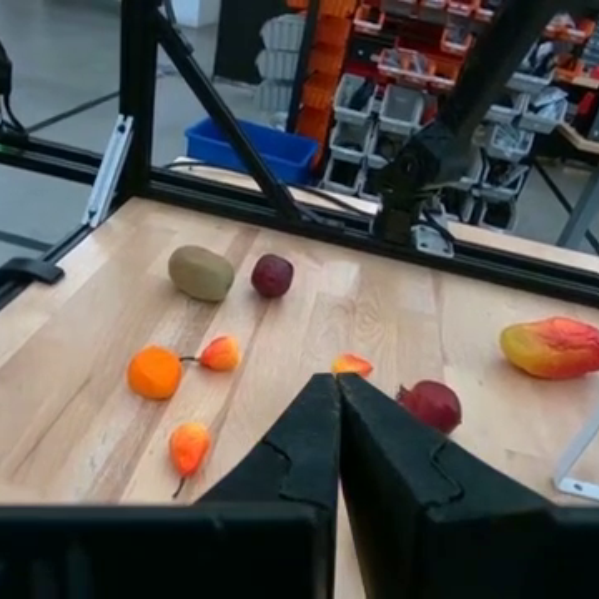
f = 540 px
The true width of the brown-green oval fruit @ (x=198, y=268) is 0.069 meters.
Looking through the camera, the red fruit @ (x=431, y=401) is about 0.439 meters away.
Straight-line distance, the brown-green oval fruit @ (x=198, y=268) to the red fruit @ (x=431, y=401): 0.260 meters.
